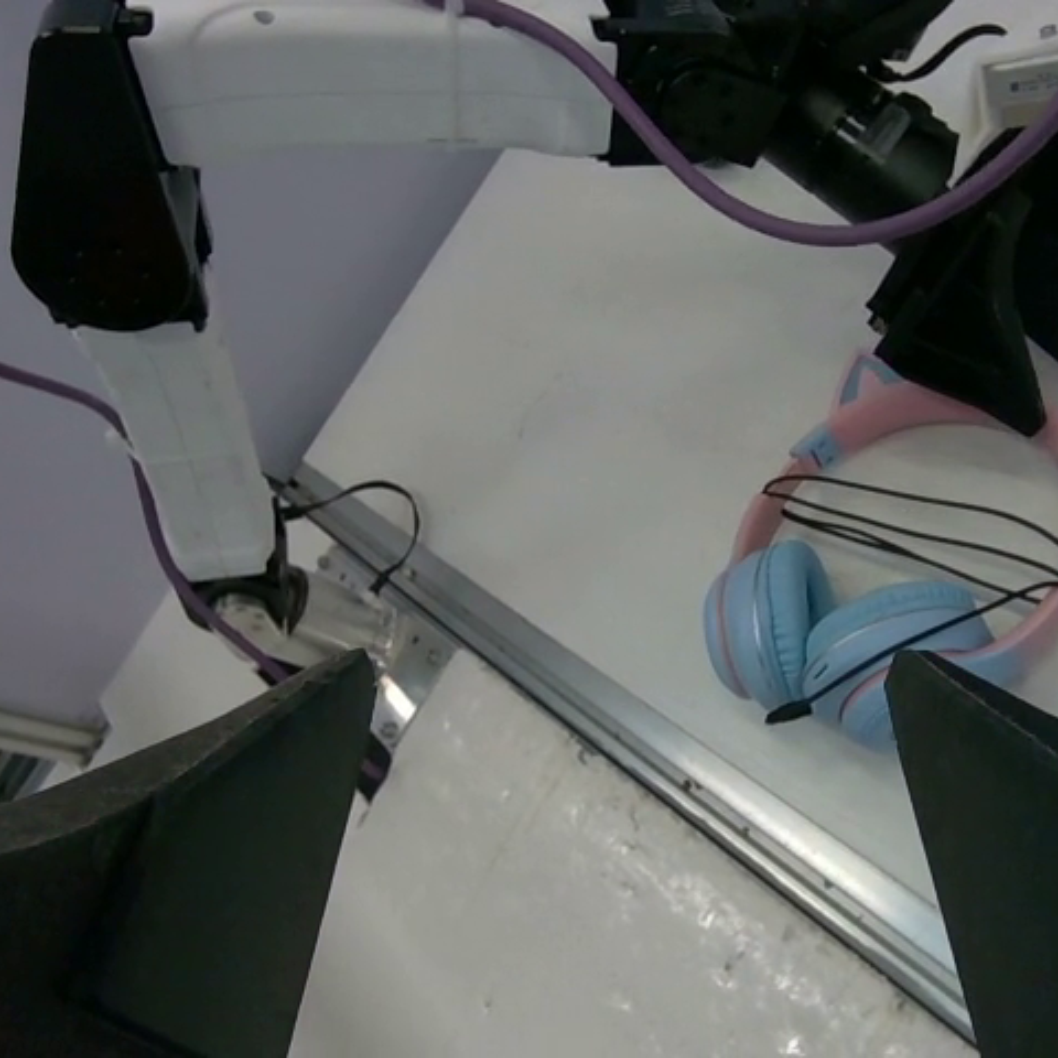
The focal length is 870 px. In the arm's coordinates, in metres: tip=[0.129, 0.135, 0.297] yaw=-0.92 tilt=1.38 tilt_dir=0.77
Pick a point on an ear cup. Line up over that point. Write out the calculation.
Ear cup: at (768, 600)
Going straight down, the gripper lands at: (1009, 872)
Gap right in the image ≈ -0.071 m
Gap up in the image ≈ 0.121 m
Image right, in the arm's axes = (cos(yaw), sin(yaw)) = (cos(-0.92), sin(-0.92)) = (0.606, -0.796)
Image up, in the arm's axes = (-sin(yaw), cos(yaw)) = (0.796, 0.606)
Move = gap right · image right + gap up · image up = -0.071 · (0.606, -0.796) + 0.121 · (0.796, 0.606) = (0.053, 0.130) m
Target = tip + move = (0.129, 0.135) + (0.053, 0.130) = (0.182, 0.265) m
Distance to move = √(0.053² + 0.130²) = 0.140 m
Lined up before the move (within 0.02 m)? 0.140 ≥ 0.02, so no
